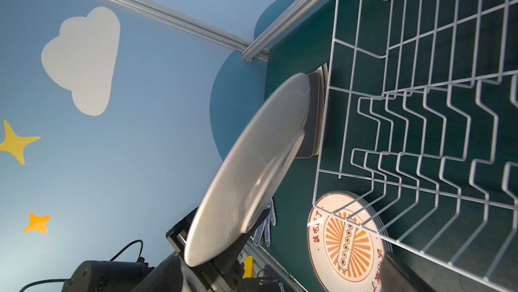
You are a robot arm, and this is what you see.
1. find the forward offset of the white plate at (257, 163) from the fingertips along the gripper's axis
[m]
~0.075 m
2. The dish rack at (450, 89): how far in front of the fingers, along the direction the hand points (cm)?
~23.7 cm
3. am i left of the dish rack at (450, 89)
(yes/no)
Yes
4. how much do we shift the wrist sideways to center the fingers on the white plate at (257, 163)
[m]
Left: 0.013 m
